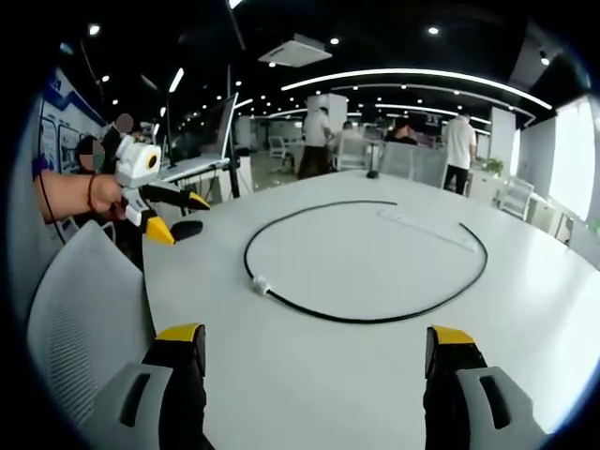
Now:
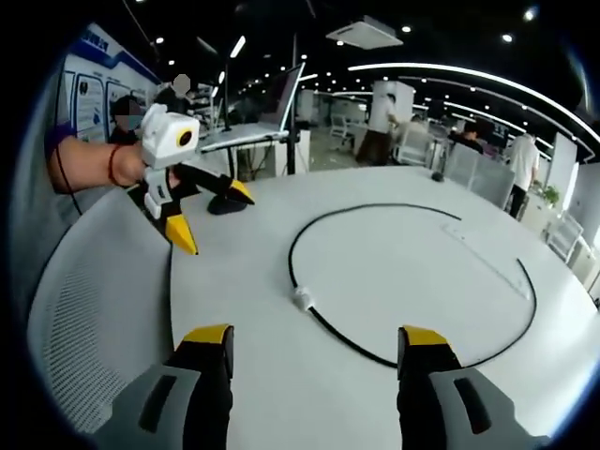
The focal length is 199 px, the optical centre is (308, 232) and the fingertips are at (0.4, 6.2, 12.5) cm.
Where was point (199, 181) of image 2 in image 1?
[164, 198]
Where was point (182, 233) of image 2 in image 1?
[161, 228]
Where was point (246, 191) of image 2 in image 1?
[202, 200]
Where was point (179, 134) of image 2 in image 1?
[148, 158]
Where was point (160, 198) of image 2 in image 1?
[139, 207]
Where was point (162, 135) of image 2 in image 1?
[136, 159]
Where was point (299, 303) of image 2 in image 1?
[258, 290]
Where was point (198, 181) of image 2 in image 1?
[163, 198]
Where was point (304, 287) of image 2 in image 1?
[259, 275]
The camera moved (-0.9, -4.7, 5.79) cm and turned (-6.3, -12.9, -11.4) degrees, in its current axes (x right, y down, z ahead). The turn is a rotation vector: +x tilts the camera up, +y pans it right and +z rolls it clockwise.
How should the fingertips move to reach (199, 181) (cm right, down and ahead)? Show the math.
Same point in image 1: (164, 198)
Lens distortion: too large to triangulate
Estimated depth ≈ 25.7 cm
Right of the camera ≈ -16.2 cm
Down from the camera ≈ -7.6 cm
Offset = (right, down, depth) - fingertips = (-16.2, -7.6, 25.7) - (0.4, 6.2, 12.5) = (-16.6, -13.8, 13.2) cm
Between the fingers? no
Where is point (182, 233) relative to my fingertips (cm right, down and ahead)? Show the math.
Same point in image 1: (161, 228)
Lens distortion: too large to triangulate
Estimated depth ≈ 17.5 cm
Right of the camera ≈ -12.9 cm
Down from the camera ≈ 0.1 cm
Offset = (right, down, depth) - fingertips = (-12.9, 0.1, 17.5) - (0.4, 6.2, 12.5) = (-13.3, -6.1, 5.0) cm
Between the fingers? no
